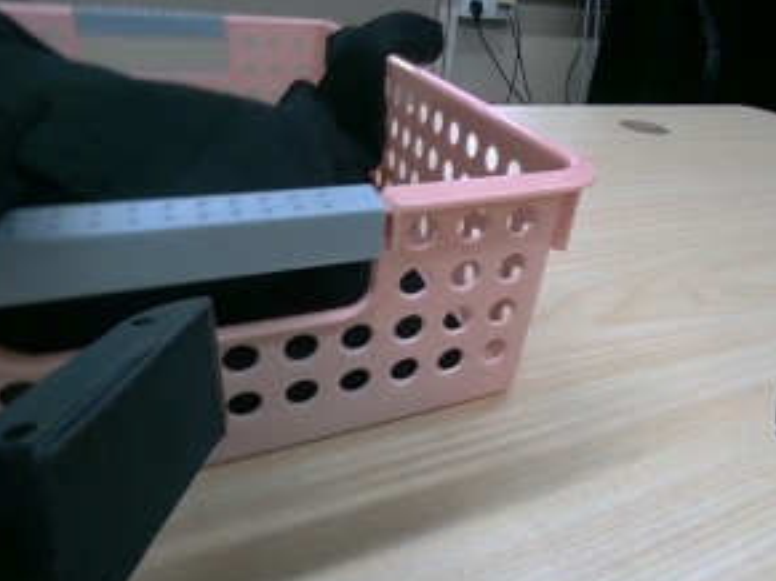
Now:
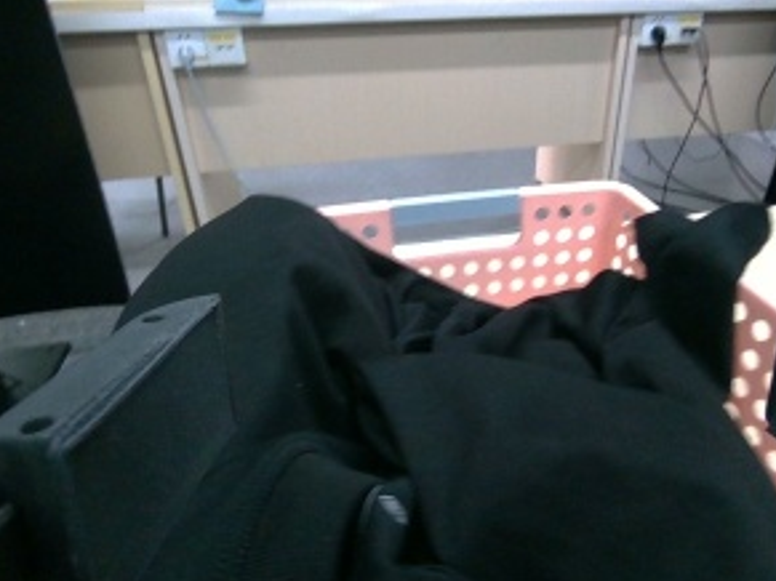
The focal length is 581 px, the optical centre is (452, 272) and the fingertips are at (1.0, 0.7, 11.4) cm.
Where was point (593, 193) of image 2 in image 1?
[302, 27]
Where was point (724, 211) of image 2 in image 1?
[393, 16]
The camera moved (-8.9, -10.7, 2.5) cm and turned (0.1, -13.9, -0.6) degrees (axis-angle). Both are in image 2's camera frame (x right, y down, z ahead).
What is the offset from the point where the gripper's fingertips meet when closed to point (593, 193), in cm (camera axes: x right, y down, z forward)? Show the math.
In image 1: (302, 27)
Lens distortion: small
Without the rotation = (302, 27) rotated by (-0.1, 13.9, 0.6) degrees = (449, 35)
Shift in y = 35 - 193 = -158 px
Pixels from centre = 35 - 272 = -237 px
Depth = (focal length × move down - pixels from centre × move ahead) / shift = (581 × (-10.7) - (-237) × 2.5) / (-158) = (-6216.7 - (-592.5)) / (-158) = -5624.2 / (-158) = 35.6 cm
Right of the camera = (x - centre x) × depth / focal length = (593 - 452) × 35.6 / 581 = 8.6 cm
Down from the camera = (y - centre y) × depth / focal length = (193 - 272) × 35.6 / 581 = -4.8 cm
Offset = (right, down, depth) - fingertips = (8.6, -4.8, 35.6) - (1.0, 0.7, 11.4) = (7.6, -5.5, 24.2) cm
Between the fingers? no
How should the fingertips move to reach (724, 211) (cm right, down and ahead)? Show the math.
In image 1: (393, 16)
Lens distortion: small
Without the rotation = (393, 16) rotated by (-0.1, 13.9, 0.6) degrees = (537, 16)
Shift in y = 16 - 211 = -195 px
Pixels from centre = 16 - 272 = -256 px
Depth = (focal length × move down - pixels from centre × move ahead) / shift = (581 × (-10.7) - (-256) × 2.5) / (-195) = (-6216.7 - (-640)) / (-195) = -5576.7 / (-195) = 28.6 cm
Right of the camera = (x - centre x) × depth / focal length = (724 - 452) × 28.6 / 581 = 13.4 cm
Down from the camera = (y - centre y) × depth / focal length = (211 - 272) × 28.6 / 581 = -3.0 cm
Offset = (right, down, depth) - fingertips = (13.4, -3.0, 28.6) - (1.0, 0.7, 11.4) = (12.4, -3.7, 17.2) cm
Between the fingers? no
